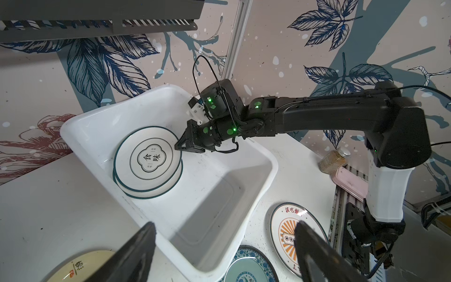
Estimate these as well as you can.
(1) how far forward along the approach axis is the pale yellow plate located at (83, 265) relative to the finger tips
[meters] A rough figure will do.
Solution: 0.11 meters
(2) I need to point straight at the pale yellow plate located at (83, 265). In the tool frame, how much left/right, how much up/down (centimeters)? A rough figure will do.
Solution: Left 27 centimeters, down 26 centimeters
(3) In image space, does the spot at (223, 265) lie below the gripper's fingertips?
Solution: Yes
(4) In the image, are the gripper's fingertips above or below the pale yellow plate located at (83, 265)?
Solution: Above
